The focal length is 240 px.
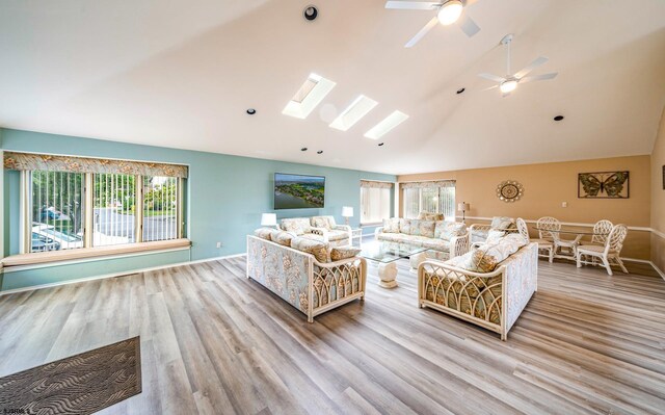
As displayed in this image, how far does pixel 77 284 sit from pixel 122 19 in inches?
154

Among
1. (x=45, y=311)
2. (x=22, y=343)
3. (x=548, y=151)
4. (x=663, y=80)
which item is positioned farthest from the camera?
(x=548, y=151)

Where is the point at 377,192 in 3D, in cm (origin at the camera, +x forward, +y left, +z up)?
(915, -171, 55)

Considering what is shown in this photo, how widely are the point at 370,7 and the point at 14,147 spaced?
5.24 m

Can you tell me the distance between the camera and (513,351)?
223 cm

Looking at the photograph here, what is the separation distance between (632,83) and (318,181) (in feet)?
19.9

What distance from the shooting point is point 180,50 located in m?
2.63

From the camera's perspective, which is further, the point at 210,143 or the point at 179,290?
the point at 210,143

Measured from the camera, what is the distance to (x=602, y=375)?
1.92 meters

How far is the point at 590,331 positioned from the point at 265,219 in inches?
207

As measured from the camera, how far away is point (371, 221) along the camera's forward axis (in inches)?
350

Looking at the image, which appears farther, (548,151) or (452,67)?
(548,151)

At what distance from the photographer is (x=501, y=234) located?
430 centimetres

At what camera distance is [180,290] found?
3590mm

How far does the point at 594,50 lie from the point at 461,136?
102 inches

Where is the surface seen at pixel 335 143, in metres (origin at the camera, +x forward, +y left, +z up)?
(5.62, -0.06, 1.50)

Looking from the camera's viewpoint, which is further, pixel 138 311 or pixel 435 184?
pixel 435 184

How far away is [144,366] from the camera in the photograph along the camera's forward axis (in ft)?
6.61

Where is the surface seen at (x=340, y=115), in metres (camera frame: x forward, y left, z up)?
(4.77, -0.15, 1.80)

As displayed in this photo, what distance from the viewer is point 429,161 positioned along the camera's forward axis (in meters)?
7.33

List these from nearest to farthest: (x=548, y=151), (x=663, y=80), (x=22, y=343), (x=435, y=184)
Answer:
(x=22, y=343)
(x=663, y=80)
(x=548, y=151)
(x=435, y=184)

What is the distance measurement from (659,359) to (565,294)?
1.48m

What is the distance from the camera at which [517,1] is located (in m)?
2.59
